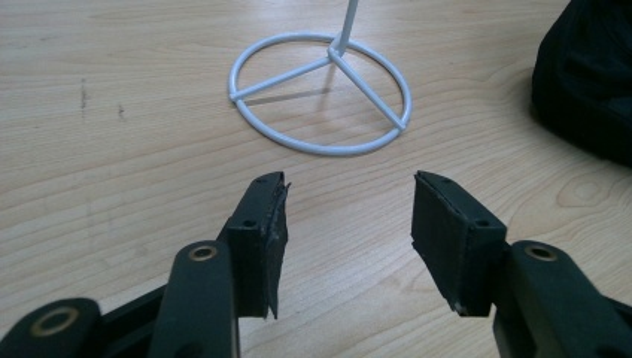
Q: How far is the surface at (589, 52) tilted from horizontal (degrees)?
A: 18
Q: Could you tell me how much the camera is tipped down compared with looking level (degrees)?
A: 53
